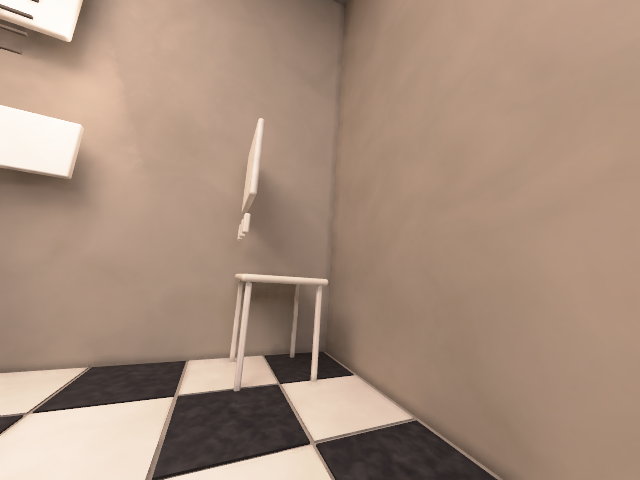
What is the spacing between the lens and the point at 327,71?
1.971 meters

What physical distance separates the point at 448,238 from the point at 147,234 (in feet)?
4.974

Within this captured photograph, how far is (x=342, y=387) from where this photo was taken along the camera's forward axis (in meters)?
1.090

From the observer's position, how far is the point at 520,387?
616mm

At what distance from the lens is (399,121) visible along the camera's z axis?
1214mm

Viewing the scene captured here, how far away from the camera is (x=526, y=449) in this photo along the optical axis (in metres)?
0.589

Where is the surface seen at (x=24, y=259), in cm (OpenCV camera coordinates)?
(-139.8, 9.2, 109.7)

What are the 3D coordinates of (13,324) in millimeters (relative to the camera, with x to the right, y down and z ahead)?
(-1395, 385, 1056)

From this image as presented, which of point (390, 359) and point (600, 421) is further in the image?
point (390, 359)

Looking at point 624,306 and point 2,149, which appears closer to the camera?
point 624,306

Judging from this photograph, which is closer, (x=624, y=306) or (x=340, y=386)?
(x=624, y=306)

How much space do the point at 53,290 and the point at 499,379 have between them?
6.124ft

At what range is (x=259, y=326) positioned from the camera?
58.35 inches

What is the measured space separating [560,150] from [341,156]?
4.445ft

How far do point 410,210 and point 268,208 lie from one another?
0.948 m

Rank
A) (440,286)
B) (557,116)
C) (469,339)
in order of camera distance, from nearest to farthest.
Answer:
(557,116) < (469,339) < (440,286)

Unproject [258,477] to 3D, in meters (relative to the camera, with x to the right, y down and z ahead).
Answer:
(-0.152, 0.587, 0.573)

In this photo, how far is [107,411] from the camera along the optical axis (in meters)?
0.796

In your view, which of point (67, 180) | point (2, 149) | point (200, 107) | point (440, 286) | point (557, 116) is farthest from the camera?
point (200, 107)

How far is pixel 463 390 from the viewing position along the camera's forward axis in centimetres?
74.8

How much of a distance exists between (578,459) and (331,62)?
2.548 metres

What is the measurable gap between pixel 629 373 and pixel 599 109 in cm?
58.1

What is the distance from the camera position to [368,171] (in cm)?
142.6
